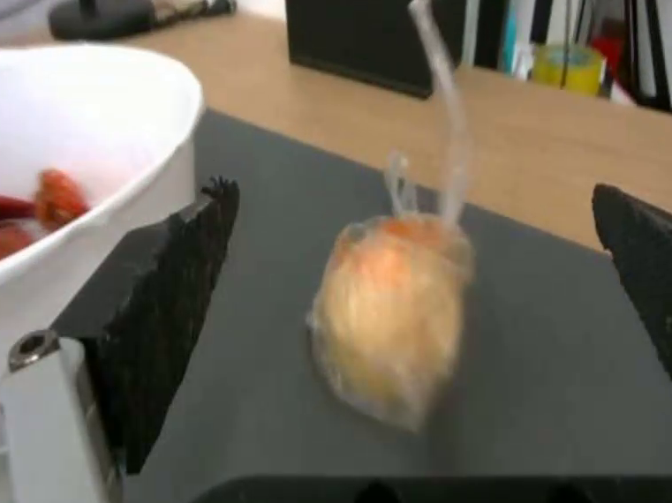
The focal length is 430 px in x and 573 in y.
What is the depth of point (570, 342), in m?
0.266
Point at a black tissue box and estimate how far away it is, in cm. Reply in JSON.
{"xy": [373, 18], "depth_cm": 48.6}
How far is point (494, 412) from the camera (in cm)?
23.5
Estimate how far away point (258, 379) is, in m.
0.243
